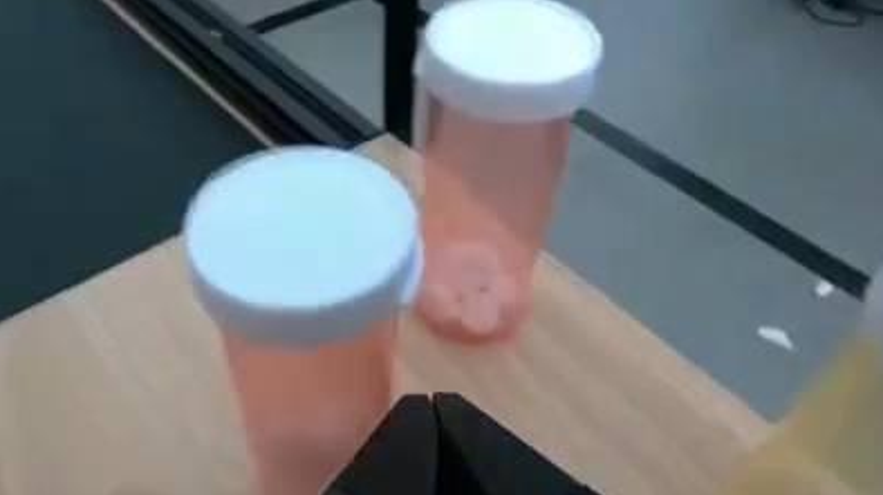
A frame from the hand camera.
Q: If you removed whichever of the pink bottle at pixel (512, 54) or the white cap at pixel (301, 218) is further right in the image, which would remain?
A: The white cap.
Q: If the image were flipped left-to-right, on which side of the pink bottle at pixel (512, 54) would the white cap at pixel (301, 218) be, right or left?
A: Right.
